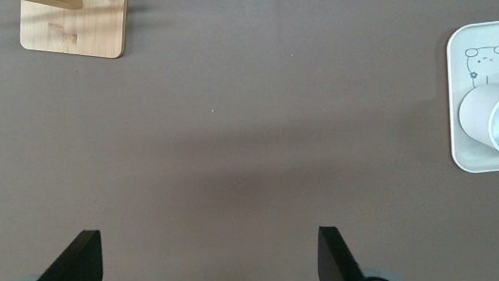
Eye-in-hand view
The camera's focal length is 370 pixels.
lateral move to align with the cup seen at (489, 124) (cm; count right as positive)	33
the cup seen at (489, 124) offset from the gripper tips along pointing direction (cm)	30
